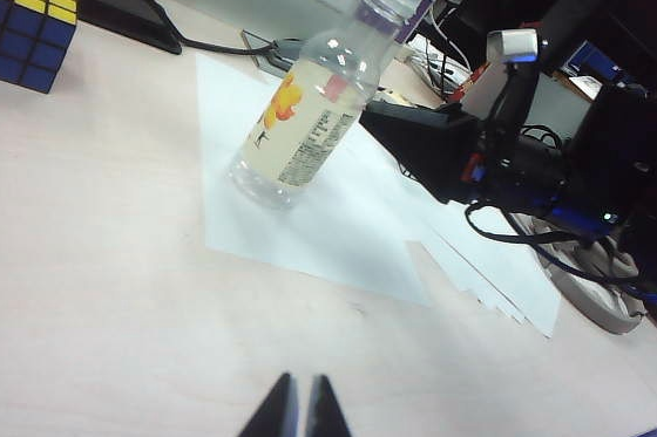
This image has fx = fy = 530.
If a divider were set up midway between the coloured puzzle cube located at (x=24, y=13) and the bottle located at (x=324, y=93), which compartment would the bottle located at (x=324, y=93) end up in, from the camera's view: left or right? Right
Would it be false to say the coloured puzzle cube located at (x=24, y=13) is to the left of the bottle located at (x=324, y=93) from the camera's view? No
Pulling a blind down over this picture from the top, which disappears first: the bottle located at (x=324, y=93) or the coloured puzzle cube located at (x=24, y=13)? The coloured puzzle cube
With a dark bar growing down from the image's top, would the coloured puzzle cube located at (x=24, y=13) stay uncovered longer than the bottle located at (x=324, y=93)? No
